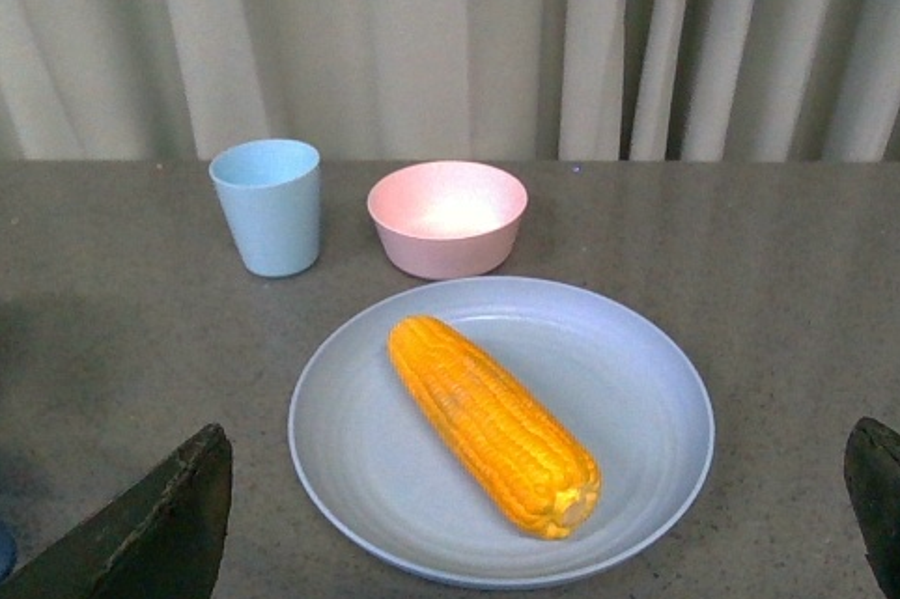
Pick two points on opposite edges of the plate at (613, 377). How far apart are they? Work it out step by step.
True size ≈ 22.2 cm
Opposite edges: (290, 432), (714, 432)
Apparent size = 714 − 290 = 424 px
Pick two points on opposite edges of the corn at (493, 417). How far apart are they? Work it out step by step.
True size ≈ 4.9 cm
Opposite edges: (455, 456), (524, 388)
Apparent size = √((524 − 455)² + (456 − 388)²) = 97 px
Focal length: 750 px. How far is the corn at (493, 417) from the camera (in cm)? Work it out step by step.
Distance from the camera = focal length × true size / apparent size = 750 × 4.9 / 97 = 37.9 cm
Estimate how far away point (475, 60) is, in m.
0.680
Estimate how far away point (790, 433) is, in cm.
42.3
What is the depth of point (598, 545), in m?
0.351
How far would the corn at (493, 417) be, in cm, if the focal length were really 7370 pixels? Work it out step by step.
Distance from the camera = focal length × true size / apparent size = 7370 × 4.9 / 97 = 372.3 cm
